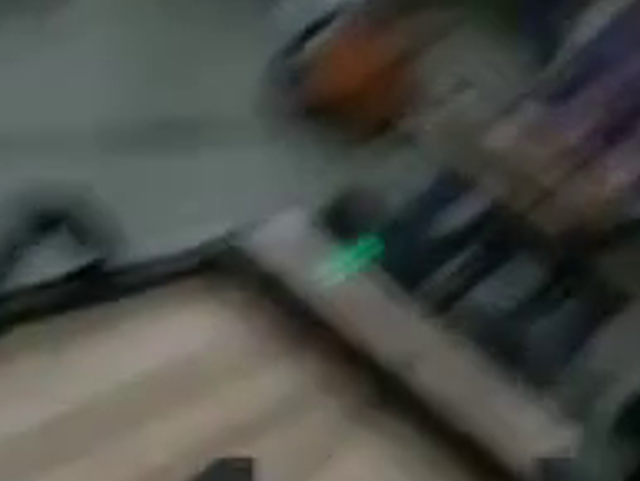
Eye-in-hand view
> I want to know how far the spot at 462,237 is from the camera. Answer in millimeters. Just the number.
2219
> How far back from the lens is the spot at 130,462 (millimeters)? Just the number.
597
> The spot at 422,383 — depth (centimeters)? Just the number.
84.4
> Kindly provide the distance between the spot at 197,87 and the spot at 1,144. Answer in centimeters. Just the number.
134.5
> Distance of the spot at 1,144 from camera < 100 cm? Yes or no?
no
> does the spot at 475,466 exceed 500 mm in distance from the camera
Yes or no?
yes
